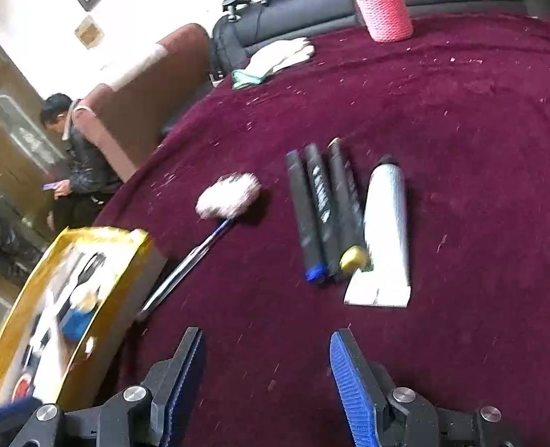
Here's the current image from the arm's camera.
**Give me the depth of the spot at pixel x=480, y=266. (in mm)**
149 mm

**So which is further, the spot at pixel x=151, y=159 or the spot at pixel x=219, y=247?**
The spot at pixel x=151, y=159

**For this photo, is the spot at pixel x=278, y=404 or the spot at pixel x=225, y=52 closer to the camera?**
The spot at pixel x=278, y=404

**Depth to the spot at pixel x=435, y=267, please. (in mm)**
163 mm

